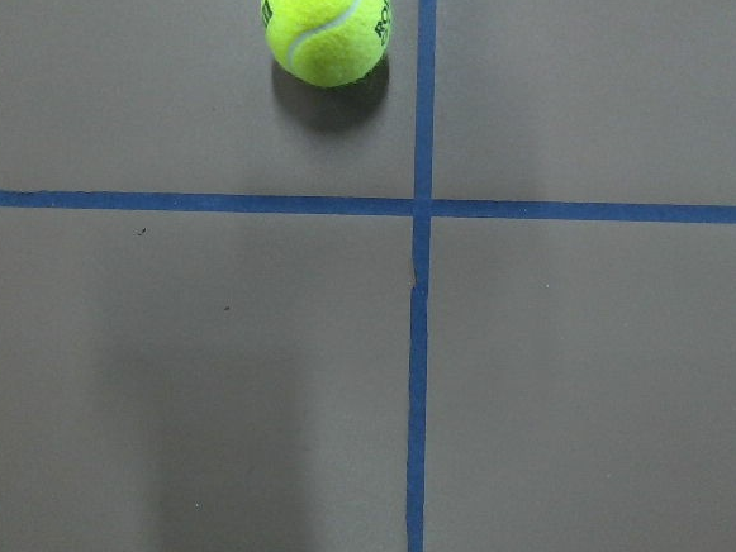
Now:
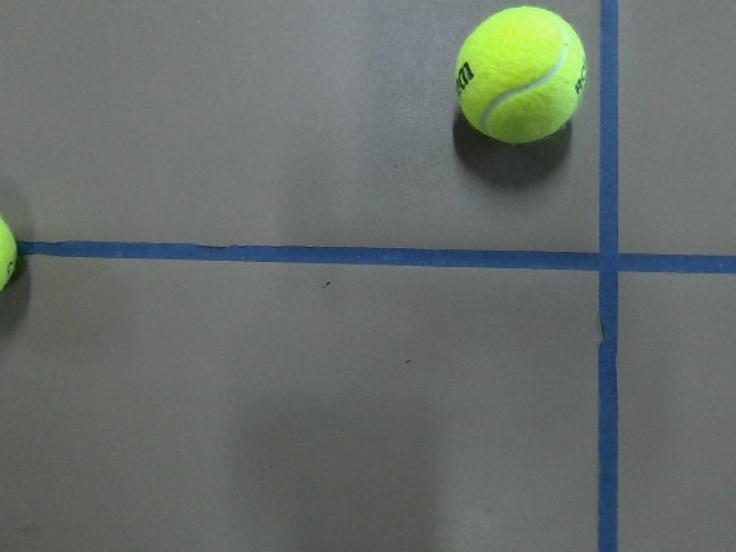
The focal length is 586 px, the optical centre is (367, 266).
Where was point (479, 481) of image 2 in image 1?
[296, 422]
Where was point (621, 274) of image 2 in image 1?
[434, 219]
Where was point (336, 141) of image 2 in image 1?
[149, 80]
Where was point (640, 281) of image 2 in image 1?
[451, 226]
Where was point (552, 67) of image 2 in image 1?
[347, 7]
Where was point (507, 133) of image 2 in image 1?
[312, 75]
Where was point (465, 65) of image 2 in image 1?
[266, 2]
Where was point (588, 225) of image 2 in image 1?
[403, 171]
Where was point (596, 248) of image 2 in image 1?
[410, 194]
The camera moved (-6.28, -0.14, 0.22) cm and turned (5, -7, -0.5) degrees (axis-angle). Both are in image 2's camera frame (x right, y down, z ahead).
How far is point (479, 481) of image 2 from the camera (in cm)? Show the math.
In image 1: (296, 422)
Lens distortion: small
With the camera's turn undone = (296, 422) rotated by (-5, 7, 0.5) degrees = (365, 477)
Disparity in x = 365 − 479 = -114 px
Pixels from centre = 365 − 367 = -2 px
Depth = (focal length × move right − pixels from centre × move ahead) / disparity = (586 × (-6.28) − (-2) × 0.22) / (-114) = (-3680.08 − (-0.44)) / (-114) = -3679.64 / (-114) = 32.3 cm
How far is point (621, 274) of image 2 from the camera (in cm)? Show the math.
In image 1: (434, 219)
Lens distortion: small
With the camera's turn undone = (434, 219) rotated by (-5, 7, 0.5) degrees = (508, 271)
Disparity in x = 508 − 621 = -113 px
Pixels from centre = 508 − 367 = 141 px
Depth = (focal length × move right − pixels from centre × move ahead) / disparity = (586 × (-6.28) − 141 × 0.22) / (-113) = (-3680.08 − 31.02) / (-113) = -3711.1 / (-113) = 32.8 cm
